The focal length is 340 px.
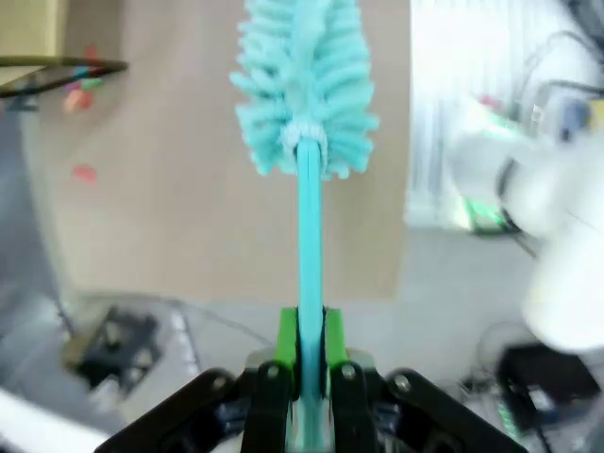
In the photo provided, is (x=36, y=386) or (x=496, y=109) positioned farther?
(x=36, y=386)

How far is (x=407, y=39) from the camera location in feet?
1.242

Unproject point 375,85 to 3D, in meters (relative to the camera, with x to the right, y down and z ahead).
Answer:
(0.089, -0.192, 0.413)

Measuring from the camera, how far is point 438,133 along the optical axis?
550 mm

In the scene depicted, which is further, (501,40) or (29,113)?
(29,113)

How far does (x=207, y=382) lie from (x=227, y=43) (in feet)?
1.394

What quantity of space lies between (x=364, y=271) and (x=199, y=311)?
1313mm

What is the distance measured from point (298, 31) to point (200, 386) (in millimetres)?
145

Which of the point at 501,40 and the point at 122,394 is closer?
the point at 501,40

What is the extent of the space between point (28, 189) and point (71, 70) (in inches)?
61.76

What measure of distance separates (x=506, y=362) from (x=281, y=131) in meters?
1.915

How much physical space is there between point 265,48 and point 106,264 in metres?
0.538

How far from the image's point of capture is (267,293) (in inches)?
20.82

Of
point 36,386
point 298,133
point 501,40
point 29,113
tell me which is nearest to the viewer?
point 298,133

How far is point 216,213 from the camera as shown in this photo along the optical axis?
1.584ft

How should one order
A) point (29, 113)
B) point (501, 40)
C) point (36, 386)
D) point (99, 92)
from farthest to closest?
point (36, 386) → point (29, 113) → point (501, 40) → point (99, 92)

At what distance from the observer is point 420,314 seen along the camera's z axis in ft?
4.955

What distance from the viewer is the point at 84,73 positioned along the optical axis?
0.410m

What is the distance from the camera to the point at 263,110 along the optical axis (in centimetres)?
13.5

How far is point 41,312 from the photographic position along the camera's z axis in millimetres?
1787

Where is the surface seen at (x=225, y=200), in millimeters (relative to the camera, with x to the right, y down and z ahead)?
(-116, -45, 475)

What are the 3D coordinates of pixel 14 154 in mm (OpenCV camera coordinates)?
(-1638, -437, 1375)

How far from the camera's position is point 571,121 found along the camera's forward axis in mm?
499
